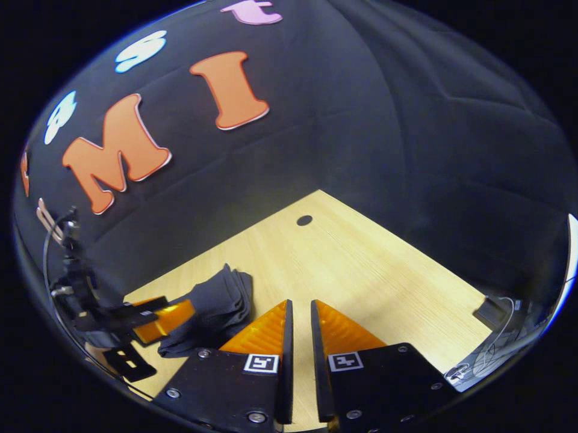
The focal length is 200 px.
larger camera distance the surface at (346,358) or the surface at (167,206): the surface at (167,206)
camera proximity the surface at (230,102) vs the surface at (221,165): the surface at (230,102)
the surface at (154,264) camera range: 0.65 m
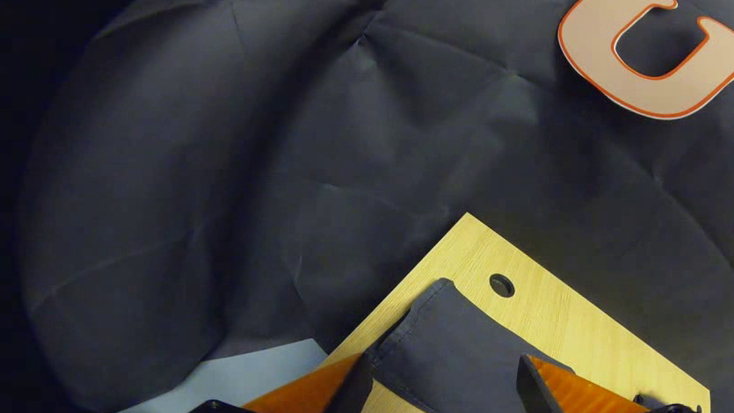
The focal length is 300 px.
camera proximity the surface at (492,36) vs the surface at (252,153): the surface at (492,36)
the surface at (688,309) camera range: 0.27 m
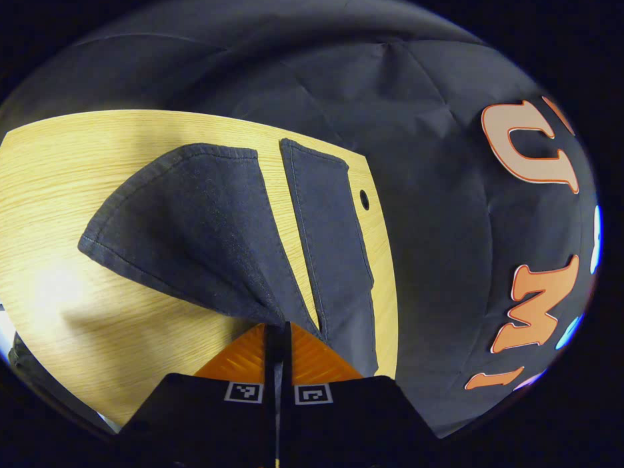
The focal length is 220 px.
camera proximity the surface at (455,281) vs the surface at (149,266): the surface at (149,266)
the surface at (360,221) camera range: 0.51 m
